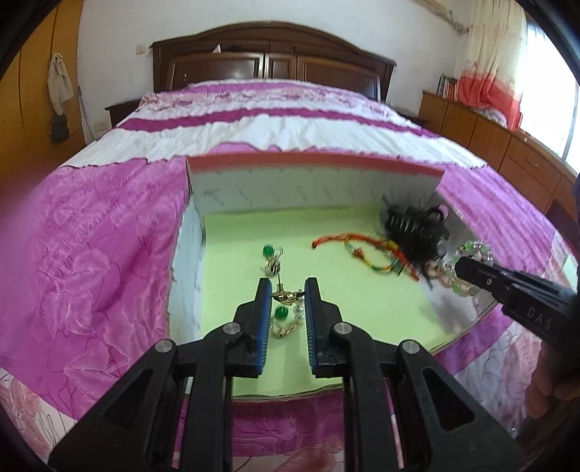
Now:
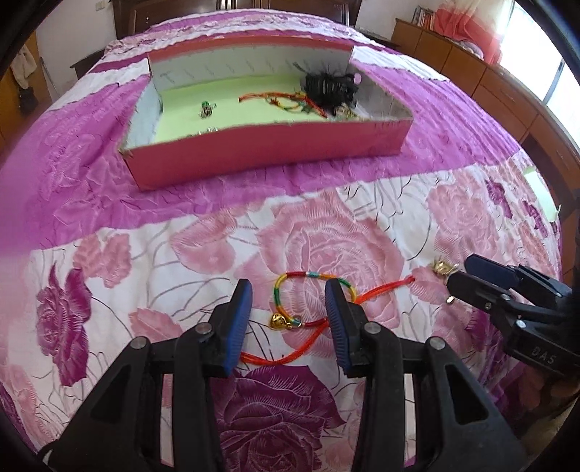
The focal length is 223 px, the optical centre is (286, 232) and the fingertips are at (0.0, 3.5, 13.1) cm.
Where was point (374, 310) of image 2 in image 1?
out of view
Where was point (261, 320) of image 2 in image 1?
out of view
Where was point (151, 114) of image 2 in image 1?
[192, 256]
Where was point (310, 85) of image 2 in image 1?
[395, 224]
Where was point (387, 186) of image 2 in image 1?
[473, 370]
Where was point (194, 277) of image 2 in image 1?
out of view
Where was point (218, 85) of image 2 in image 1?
[285, 217]
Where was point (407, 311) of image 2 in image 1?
out of view
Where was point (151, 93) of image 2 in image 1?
[191, 218]
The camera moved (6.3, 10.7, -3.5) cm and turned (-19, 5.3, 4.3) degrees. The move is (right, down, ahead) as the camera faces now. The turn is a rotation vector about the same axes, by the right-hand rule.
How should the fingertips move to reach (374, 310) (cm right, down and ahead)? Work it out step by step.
Match in image 1: out of view, so can't triangulate
Depth by eye ≈ 13.1 cm
Right of the camera ≈ 5.7 cm
Down from the camera ≈ 5.1 cm
From the fingertips = (right, down, depth) − fingertips = (5.7, 5.1, 13.1) − (0.0, 3.5, 13.1) = (5.7, 1.6, 0.0) cm
Would the fingertips close on that exact spot? no
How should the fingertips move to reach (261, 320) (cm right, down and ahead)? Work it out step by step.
Match in image 1: out of view, so can't triangulate
Depth by eye ≈ 12.4 cm
Right of the camera ≈ -1.5 cm
Down from the camera ≈ 5.2 cm
From the fingertips = (right, down, depth) − fingertips = (-1.5, 5.2, 12.4) − (0.0, 3.5, 13.1) = (-1.5, 1.7, -0.7) cm
Would the fingertips close on that exact spot? maybe
